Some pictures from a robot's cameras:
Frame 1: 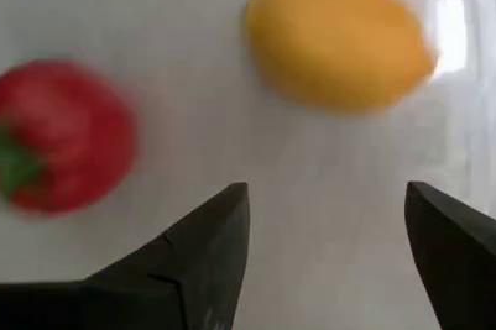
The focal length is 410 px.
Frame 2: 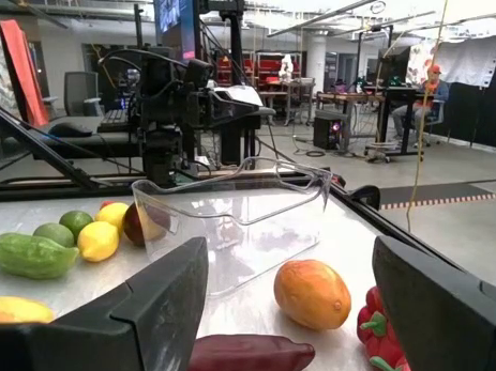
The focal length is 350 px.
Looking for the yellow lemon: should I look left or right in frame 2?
Left

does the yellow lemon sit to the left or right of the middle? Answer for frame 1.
Right

